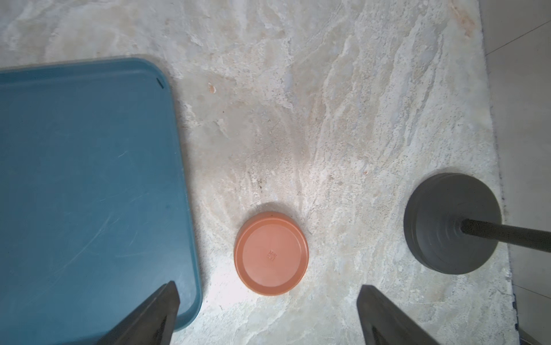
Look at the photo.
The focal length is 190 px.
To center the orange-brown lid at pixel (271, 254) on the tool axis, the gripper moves 0.3cm right and 6.8cm down.
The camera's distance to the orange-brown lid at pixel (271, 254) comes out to 20.7cm.
